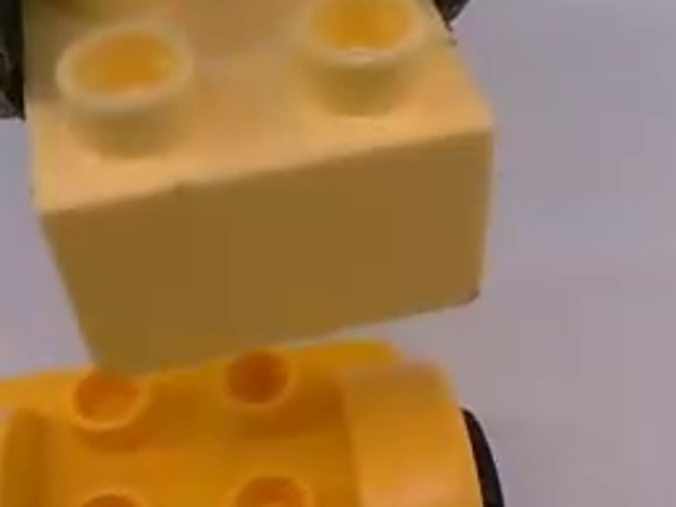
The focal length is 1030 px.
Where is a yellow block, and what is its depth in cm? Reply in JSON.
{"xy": [262, 124], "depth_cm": 7.4}
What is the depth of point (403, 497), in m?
0.094
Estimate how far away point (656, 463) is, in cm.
13.5
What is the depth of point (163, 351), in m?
0.081
